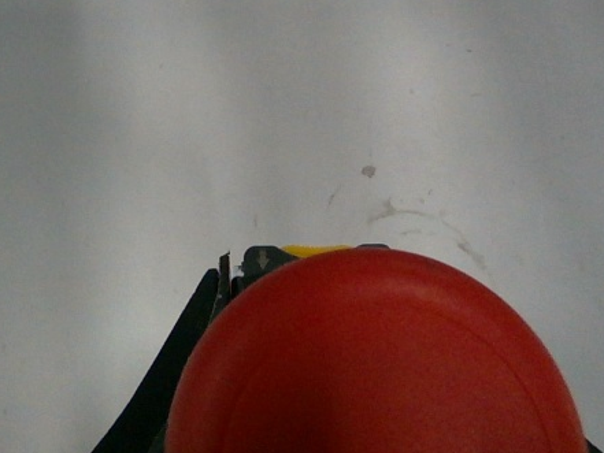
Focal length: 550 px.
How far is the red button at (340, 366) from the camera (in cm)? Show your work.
Actual size ~ 4.3 cm
Edge pixels: (185, 366), (556, 366)
Size in pixels = 556 - 185 = 371 px
Depth = focal length * actual size / size in pixels = 550 * 4.3 / 371 = 6.4 cm
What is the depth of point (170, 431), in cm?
6.1
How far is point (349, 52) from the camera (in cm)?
24.7
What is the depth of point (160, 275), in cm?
20.3
